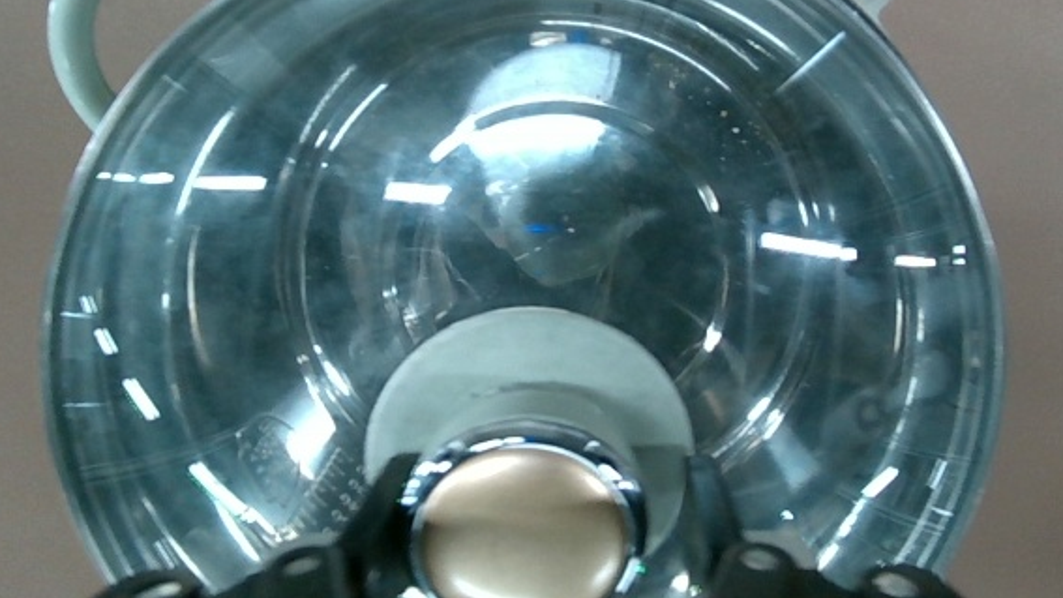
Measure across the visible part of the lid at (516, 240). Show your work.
Physical size ≈ 23.0 cm
Endpoints: (60, 243), (986, 238)
Apparent size = √((986 − 60)² + (243 − 238)²) = 926 px
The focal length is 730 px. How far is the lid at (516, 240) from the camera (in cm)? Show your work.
Depth = focal length × physical size ÷ apparent size = 730 × 23.0 ÷ 926 = 18.1 cm
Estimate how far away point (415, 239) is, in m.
0.206
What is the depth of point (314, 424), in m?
0.214
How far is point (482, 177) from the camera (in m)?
0.201
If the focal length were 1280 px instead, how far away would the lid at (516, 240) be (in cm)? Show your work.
Depth = focal length × physical size ÷ apparent size = 1280 × 23.0 ÷ 926 = 31.8 cm
